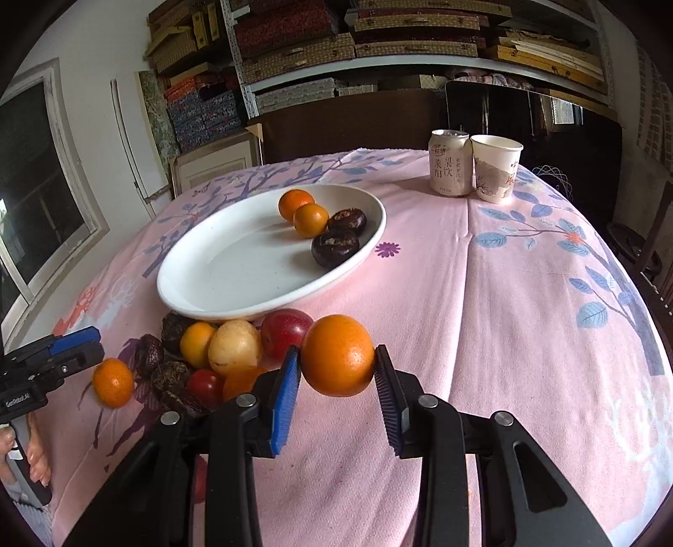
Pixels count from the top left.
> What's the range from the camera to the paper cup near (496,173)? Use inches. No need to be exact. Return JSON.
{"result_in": 10}
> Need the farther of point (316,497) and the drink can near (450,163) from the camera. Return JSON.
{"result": "drink can near (450,163)"}
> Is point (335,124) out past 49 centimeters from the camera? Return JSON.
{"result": true}
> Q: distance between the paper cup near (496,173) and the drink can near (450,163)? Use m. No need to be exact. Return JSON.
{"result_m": 0.06}
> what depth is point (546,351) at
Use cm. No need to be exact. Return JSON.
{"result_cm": 13}
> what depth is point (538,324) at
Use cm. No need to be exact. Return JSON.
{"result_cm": 15}
